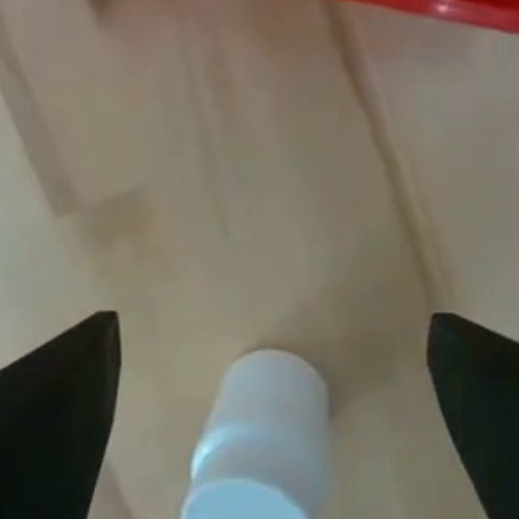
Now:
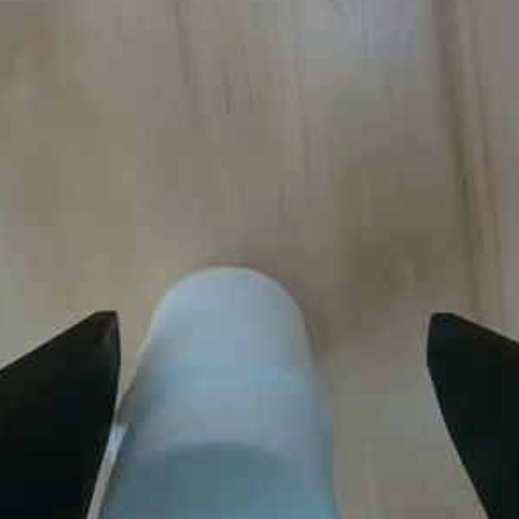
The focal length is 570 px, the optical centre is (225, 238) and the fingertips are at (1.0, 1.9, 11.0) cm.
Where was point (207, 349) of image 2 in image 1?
[248, 411]
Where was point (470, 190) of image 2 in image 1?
[429, 275]
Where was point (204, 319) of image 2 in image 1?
[247, 389]
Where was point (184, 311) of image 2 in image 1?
[234, 384]
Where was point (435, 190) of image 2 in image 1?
[405, 283]
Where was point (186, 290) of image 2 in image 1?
[237, 369]
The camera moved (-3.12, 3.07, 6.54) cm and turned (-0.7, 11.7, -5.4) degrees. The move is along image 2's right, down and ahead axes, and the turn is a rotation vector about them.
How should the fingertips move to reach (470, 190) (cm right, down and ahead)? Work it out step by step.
Match in image 1: (429, 275)
Lens distortion: small
Without the rotation = (429, 275) rotated by (0.7, -11.7, 5.4) degrees = (301, 279)
Disparity in x = 301 - 470 = -169 px
Pixels from centre = 301 - 225 = 76 px
Depth = (focal length * move right - pixels from centre * move ahead) / disparity = (570 * (-3.12) - 76 * 6.54) / (-169) = (-1778.4 - 497.04) / (-169) = -2275.44 / (-169) = 13.5 cm
Right of the camera = (x - centre x) * depth / focal length = (470 - 225) * 13.5 / 570 = 5.8 cm
Down from the camera = (y - centre y) * depth / focal length = (190 - 238) * 13.5 / 570 = -1.1 cm
From the fingertips = (right, down, depth) - fingertips = (5.8, -1.1, 13.5) - (1.0, 1.9, 11.0) = (4.8, -3.0, 2.5) cm
Between the fingers? no
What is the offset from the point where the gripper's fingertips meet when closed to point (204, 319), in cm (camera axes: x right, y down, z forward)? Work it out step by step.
Match in image 1: (247, 389)
Lens distortion: small
Without the rotation = (247, 389) rotated by (0.7, -11.7, 5.4) degrees = (116, 380)
Disparity in x = 116 - 204 = -88 px
Pixels from centre = 116 - 225 = -109 px
Depth = (focal length * move right - pixels from centre * move ahead) / disparity = (570 * (-3.12) - (-109) * 6.54) / (-88) = (-1778.4 - (-712.86)) / (-88) = -1065.54 / (-88) = 12.1 cm
Right of the camera = (x - centre x) * depth / focal length = (204 - 225) * 12.1 / 570 = -0.4 cm
Down from the camera = (y - centre y) * depth / focal length = (319 - 238) * 12.1 / 570 = 1.7 cm
From the fingertips = (right, down, depth) - fingertips = (-0.4, 1.7, 12.1) - (1.0, 1.9, 11.0) = (-1.4, -0.2, 1.1) cm
Between the fingers? maybe
